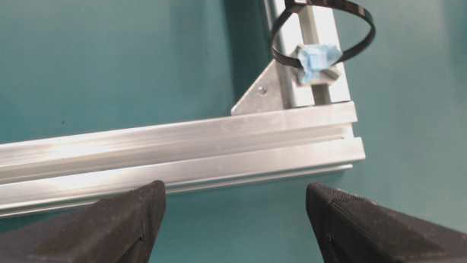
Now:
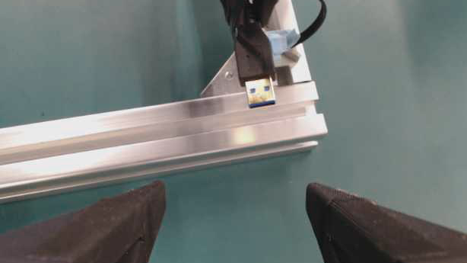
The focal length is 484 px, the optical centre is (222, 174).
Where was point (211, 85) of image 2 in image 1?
[242, 102]
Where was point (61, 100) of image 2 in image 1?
[82, 108]
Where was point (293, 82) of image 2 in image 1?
[331, 102]
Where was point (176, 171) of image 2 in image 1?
[201, 190]
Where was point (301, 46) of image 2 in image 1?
[342, 64]
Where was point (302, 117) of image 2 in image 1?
[338, 140]
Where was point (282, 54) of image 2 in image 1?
[321, 71]
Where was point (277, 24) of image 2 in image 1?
[316, 38]
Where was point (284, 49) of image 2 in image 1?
[323, 66]
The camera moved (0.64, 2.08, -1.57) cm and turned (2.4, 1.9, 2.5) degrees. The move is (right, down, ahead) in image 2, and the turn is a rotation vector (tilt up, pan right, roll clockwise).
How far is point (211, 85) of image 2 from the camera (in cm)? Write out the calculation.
Match in image 1: (242, 102)
Lens distortion: small
Corrected for the turn = (242, 102) rotated by (-2.4, -1.9, -2.5) degrees = (223, 122)
Shift in y = 122 − 85 = 37 px
Pixels from centre = 122 − 174 = -52 px
Depth = (focal length × move down − pixels from centre × move ahead) / shift = (484 × 2.08 − (-52) × (-1.57)) / 37 = (1006.72 − 81.64) / 37 = 925.08 / 37 = 25.0 cm
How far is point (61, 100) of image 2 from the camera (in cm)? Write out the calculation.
Match in image 1: (82, 108)
Lens distortion: small
Corrected for the turn = (82, 108) rotated by (-2.4, -1.9, -2.5) degrees = (63, 135)
Shift in y = 135 − 100 = 35 px
Pixels from centre = 135 − 174 = -39 px
Depth = (focal length × move down − pixels from centre × move ahead) / shift = (484 × 2.08 − (-39) × (-1.57)) / 35 = (1006.72 − 61.23) / 35 = 945.49 / 35 = 27.0 cm
